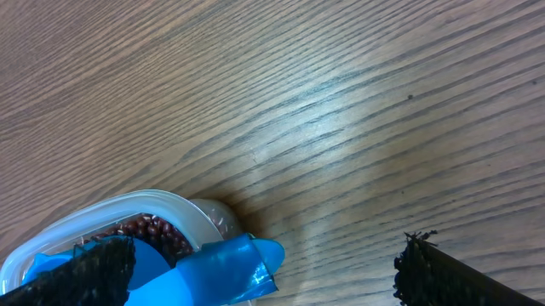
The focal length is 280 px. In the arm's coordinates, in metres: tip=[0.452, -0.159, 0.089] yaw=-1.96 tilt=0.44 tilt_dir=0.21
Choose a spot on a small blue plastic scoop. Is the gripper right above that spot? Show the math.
Small blue plastic scoop: at (222, 276)
Where the gripper would land: (307, 194)
Gap right in the image ≈ -0.023 m
Gap up in the image ≈ -0.018 m
Image right, in the arm's axes = (cos(yaw), sin(yaw)) = (cos(-1.96), sin(-1.96)) = (-0.379, -0.925)
Image up, in the arm's axes = (-sin(yaw), cos(yaw)) = (0.925, -0.379)
Move = gap right * image right + gap up * image up = -0.023 * (-0.379, -0.925) + (-0.018) * (0.925, -0.379) = (-0.008, 0.028) m
Target = tip + move = (0.452, -0.159) + (-0.008, 0.028) = (0.444, -0.131) m
Length of the move = sqrt((-0.008)^2 + 0.028^2) = 0.029 m
Lined up (within 0.02 m)? 0.029 >= 0.02, so no
